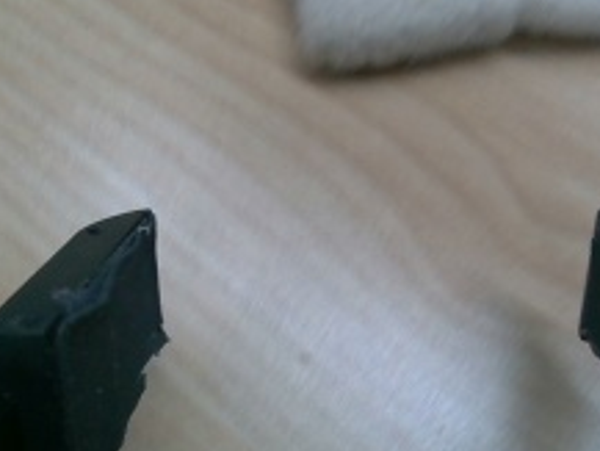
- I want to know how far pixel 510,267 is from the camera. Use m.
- 0.122 metres
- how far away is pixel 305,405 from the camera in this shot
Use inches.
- 4.4 inches
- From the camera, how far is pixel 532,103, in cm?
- 14.2 centimetres
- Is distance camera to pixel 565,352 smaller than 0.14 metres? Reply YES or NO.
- YES
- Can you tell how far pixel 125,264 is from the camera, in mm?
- 81 millimetres
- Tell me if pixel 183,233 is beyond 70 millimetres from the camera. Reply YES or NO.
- YES
